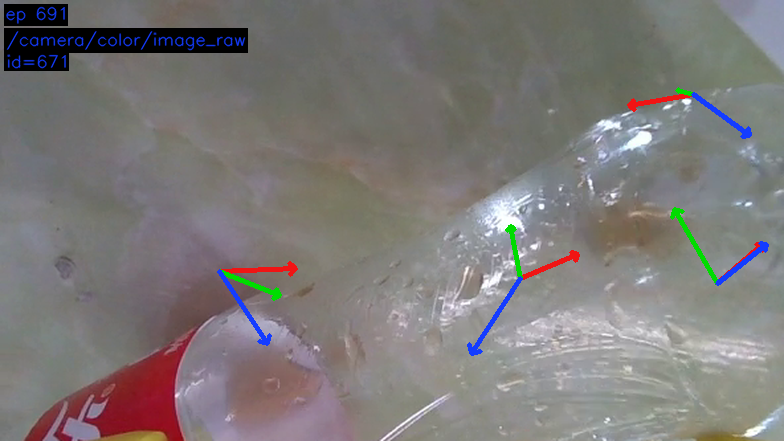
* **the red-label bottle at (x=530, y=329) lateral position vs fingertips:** 24 millimetres right.
